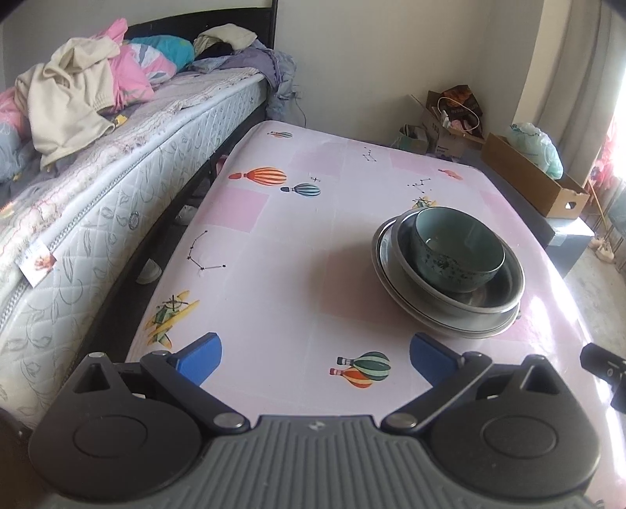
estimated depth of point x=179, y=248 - 34.4 cm
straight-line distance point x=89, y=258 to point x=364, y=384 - 52.7 cm
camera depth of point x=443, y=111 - 140.2 cm
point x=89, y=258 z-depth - 43.7 cm
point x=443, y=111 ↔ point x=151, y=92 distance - 148.6 cm
